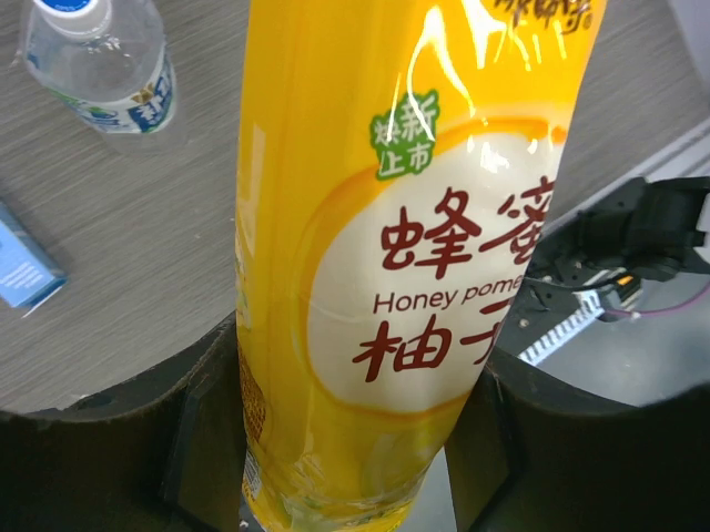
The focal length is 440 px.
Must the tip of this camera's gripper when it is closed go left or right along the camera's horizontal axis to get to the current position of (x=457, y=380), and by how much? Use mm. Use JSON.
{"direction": "right", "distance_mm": 23}

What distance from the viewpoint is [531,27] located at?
0.054m

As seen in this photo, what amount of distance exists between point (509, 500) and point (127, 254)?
0.380 m

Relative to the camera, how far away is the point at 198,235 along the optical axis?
39.2 centimetres

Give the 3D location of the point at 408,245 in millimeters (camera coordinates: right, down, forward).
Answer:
(8, -3, 63)

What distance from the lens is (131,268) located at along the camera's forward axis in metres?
0.378

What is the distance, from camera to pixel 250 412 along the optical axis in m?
0.101

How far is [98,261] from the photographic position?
371 millimetres

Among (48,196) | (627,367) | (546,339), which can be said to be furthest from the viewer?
(627,367)

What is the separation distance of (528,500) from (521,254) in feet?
0.129

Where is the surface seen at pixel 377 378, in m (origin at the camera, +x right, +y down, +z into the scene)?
(0.004, 0.019, 0.077)

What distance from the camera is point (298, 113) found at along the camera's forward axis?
0.188 feet

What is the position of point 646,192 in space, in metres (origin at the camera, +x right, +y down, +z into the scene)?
(0.273, -0.072, 0.405)

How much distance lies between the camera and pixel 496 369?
9.3 cm

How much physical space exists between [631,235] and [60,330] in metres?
0.516

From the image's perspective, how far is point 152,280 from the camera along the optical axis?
0.383 metres

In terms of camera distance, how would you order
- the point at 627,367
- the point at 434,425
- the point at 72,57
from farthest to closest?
the point at 627,367 → the point at 72,57 → the point at 434,425

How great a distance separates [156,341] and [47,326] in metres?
0.087

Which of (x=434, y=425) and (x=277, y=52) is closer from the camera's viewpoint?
(x=277, y=52)

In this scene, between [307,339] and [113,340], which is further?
[113,340]

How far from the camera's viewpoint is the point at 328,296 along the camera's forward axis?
6.8 centimetres

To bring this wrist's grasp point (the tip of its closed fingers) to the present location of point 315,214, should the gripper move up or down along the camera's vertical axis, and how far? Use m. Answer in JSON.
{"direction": "up", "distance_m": 0.026}

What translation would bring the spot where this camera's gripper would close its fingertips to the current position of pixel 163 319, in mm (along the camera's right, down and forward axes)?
(-168, 27, 236)

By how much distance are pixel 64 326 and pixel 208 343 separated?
0.328 meters

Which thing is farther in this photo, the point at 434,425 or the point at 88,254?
the point at 88,254

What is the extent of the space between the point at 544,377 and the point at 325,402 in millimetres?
46

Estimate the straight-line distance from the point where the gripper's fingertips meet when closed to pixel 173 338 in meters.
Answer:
0.291
